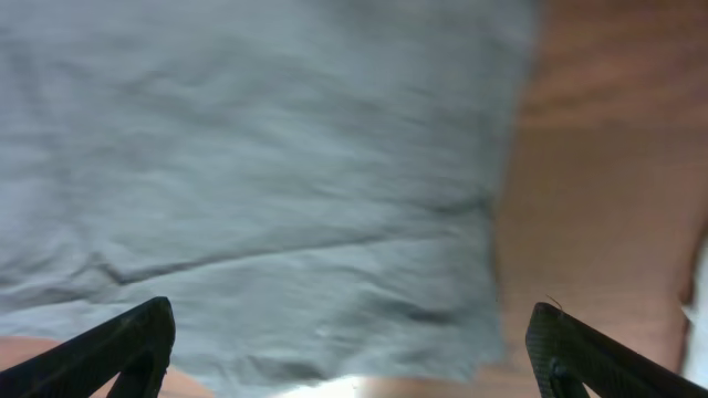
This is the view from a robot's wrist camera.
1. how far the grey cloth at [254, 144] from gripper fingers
6.5 inches
